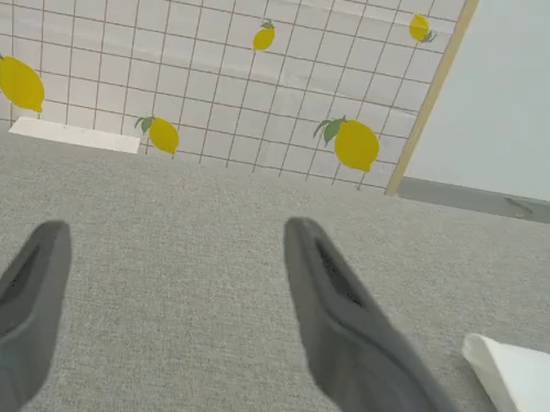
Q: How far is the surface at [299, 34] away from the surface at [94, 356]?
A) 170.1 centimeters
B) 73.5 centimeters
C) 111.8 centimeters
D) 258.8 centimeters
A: B) 73.5 centimeters
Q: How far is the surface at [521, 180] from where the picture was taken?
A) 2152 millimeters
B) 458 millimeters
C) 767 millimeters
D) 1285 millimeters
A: D) 1285 millimeters
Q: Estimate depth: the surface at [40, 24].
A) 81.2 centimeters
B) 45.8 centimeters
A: A) 81.2 centimeters
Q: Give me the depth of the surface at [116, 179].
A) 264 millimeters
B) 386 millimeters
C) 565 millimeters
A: B) 386 millimeters
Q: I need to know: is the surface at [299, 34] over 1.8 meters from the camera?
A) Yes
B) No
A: B) No
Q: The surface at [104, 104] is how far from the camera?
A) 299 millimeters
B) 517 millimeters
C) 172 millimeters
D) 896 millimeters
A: D) 896 millimeters
